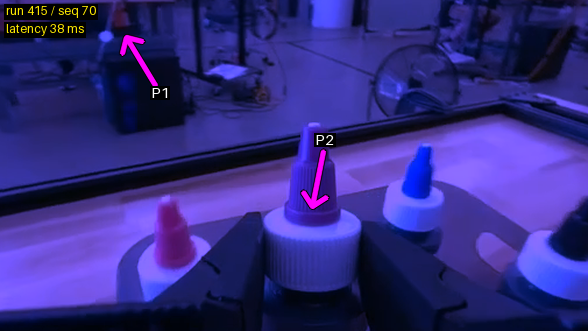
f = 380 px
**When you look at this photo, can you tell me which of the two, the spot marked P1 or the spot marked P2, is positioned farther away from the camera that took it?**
spot marked P1

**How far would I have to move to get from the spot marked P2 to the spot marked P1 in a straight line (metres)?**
2.49

